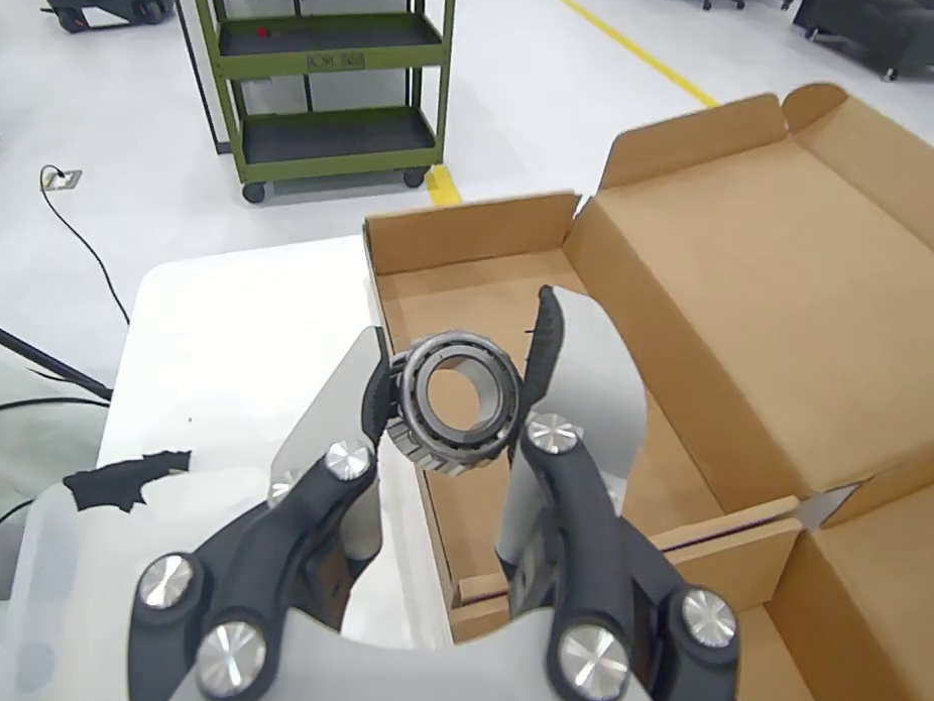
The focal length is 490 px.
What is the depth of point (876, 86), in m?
2.29
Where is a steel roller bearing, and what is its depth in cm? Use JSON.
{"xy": [438, 447], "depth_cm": 11.5}
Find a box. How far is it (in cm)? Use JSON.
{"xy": [819, 299], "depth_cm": 33.9}
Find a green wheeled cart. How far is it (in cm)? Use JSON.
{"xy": [309, 143], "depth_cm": 151.9}
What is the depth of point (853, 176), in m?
0.39
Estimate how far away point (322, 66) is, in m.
1.26
